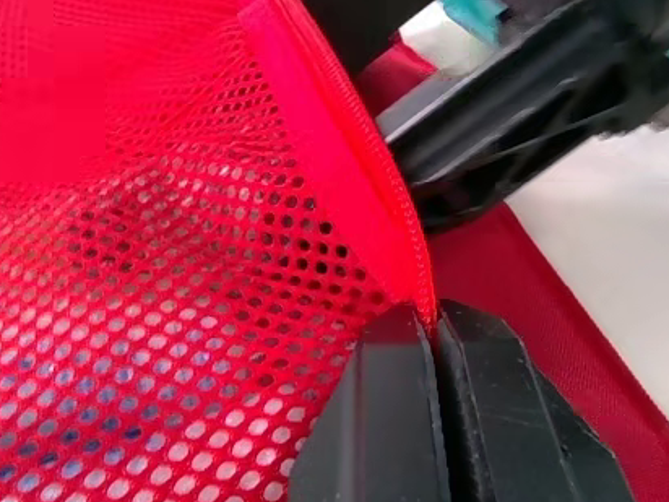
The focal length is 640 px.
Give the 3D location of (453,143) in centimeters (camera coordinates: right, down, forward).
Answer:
(2.1, -1.9, 11.2)

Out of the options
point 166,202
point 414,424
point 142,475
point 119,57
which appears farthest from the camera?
point 119,57

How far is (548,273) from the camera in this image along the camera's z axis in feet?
0.508

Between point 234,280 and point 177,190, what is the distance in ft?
0.093

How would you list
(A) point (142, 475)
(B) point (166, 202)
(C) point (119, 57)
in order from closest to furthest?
(A) point (142, 475), (B) point (166, 202), (C) point (119, 57)

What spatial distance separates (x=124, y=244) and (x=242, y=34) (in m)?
0.072

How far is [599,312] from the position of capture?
0.484 feet

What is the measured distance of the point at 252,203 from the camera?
0.435 feet

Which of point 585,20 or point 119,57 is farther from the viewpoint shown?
point 119,57

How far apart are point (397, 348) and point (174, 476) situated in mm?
49

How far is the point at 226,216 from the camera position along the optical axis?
133 millimetres

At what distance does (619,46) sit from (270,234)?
74 millimetres

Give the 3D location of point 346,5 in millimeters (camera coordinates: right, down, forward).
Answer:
(3, -62, 161)

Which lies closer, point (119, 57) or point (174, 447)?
point (174, 447)

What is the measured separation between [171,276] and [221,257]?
11 mm

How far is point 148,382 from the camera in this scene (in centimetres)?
11.5

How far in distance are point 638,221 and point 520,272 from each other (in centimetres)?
4.4

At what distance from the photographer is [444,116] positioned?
0.112 m

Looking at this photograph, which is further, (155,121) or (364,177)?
(155,121)

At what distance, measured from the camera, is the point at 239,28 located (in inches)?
7.10

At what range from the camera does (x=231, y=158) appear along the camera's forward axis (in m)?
0.142

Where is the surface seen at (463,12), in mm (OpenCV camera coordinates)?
(40, -74, 195)

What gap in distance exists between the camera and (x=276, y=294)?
0.121m
